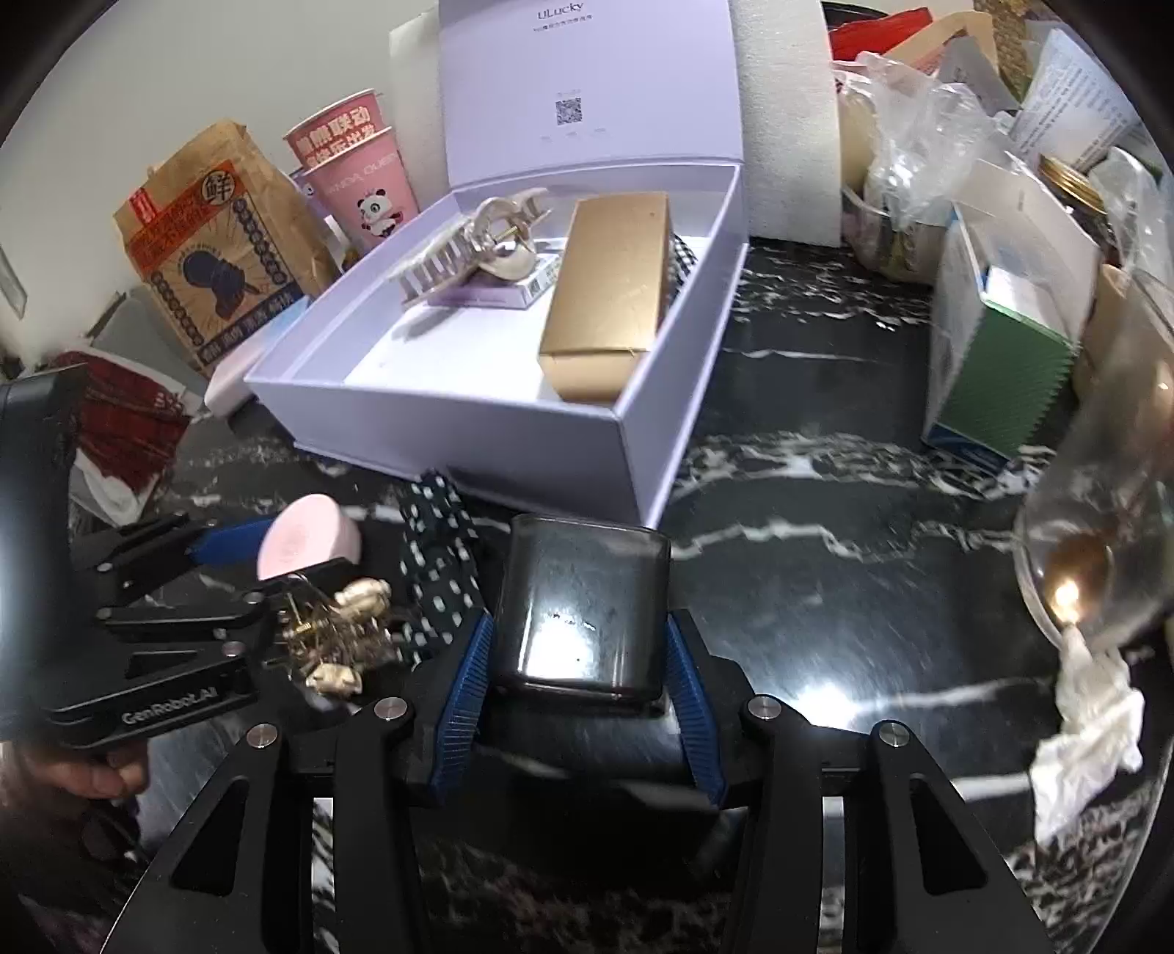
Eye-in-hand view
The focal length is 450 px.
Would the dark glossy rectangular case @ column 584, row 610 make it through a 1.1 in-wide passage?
No.

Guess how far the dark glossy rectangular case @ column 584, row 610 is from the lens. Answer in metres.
0.106 m.

